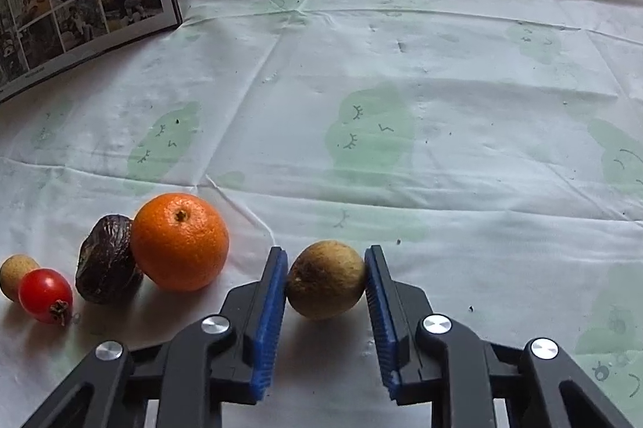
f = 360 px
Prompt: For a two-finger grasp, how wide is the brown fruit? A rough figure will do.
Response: 1 inch

